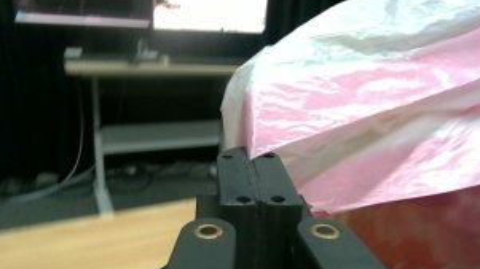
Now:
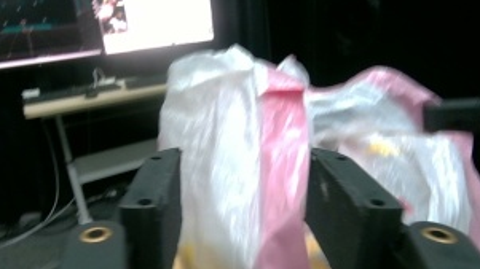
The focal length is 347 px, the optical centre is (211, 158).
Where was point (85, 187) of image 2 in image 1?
[107, 158]
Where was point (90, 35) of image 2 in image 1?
[141, 5]
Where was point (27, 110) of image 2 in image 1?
[69, 66]
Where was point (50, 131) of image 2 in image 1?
[83, 93]
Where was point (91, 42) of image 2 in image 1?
[141, 12]
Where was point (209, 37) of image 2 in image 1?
[259, 29]
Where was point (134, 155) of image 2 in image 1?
[159, 135]
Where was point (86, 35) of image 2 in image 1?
[138, 5]
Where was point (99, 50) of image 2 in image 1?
[148, 21]
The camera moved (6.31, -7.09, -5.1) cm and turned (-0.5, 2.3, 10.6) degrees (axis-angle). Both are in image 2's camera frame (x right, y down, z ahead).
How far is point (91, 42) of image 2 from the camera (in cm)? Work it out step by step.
In image 1: (141, 12)
Lens distortion: small
Without the rotation = (141, 12) rotated by (0.5, -2.3, -10.6) degrees = (100, 24)
Shift in y = 24 − 42 = -18 px
Pixels from centre = 24 − 158 = -134 px
Depth = (focal length × move down − pixels from centre × move ahead) ÷ shift = (347 × (-7.09) − (-134) × (-5.1)) ÷ (-18) = (-2460.23 − 683.4) ÷ (-18) = -3143.63 ÷ (-18) = 174.6 cm
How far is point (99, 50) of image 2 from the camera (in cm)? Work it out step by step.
In image 1: (148, 21)
Lens distortion: small
Without the rotation = (148, 21) rotated by (0.5, -2.3, -10.6) degrees = (109, 32)
Shift in y = 32 − 50 = -18 px
Pixels from centre = 32 − 158 = -126 px
Depth = (focal length × move down − pixels from centre × move ahead) ÷ shift = (347 × (-7.09) − (-126) × (-5.1)) ÷ (-18) = (-2460.23 − 642.6) ÷ (-18) = -3102.83 ÷ (-18) = 172.4 cm
